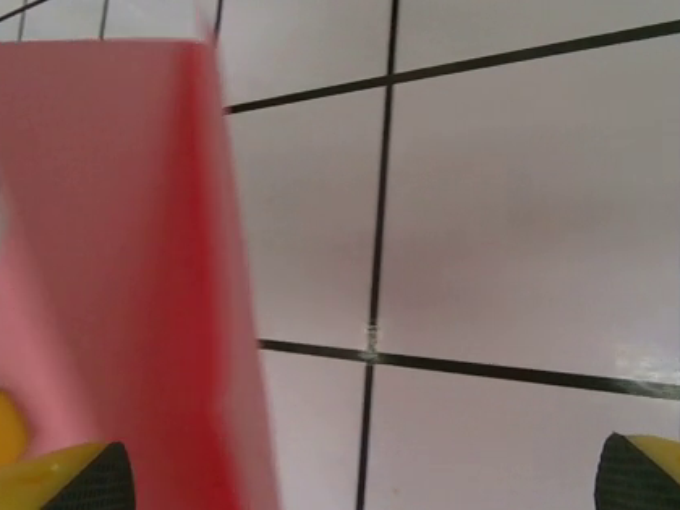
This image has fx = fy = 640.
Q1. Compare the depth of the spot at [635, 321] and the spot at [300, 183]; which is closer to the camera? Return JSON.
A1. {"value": "spot at [635, 321]"}

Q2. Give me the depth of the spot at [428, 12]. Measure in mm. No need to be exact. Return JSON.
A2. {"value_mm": 226}

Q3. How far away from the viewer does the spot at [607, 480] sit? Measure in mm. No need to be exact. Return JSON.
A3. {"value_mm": 90}

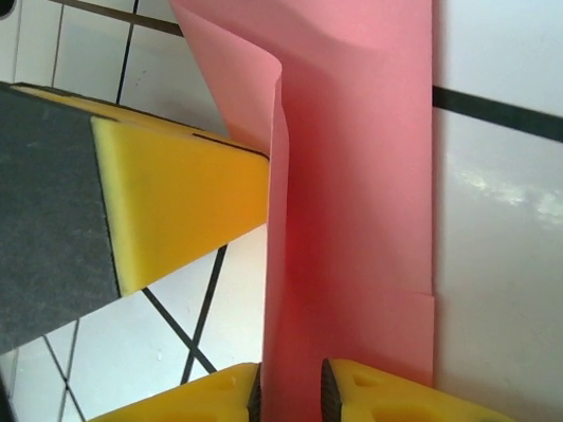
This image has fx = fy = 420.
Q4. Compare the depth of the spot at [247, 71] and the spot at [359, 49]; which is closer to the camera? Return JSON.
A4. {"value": "spot at [359, 49]"}

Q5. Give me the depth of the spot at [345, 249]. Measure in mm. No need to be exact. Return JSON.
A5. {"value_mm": 98}

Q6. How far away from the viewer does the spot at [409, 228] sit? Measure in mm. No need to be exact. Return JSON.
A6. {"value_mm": 87}

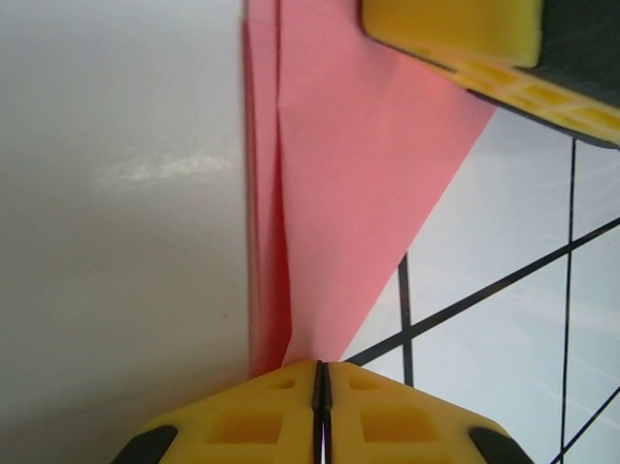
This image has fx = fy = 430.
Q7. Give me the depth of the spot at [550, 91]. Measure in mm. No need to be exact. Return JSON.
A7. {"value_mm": 74}

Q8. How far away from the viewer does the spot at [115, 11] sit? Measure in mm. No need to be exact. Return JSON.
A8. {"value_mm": 65}

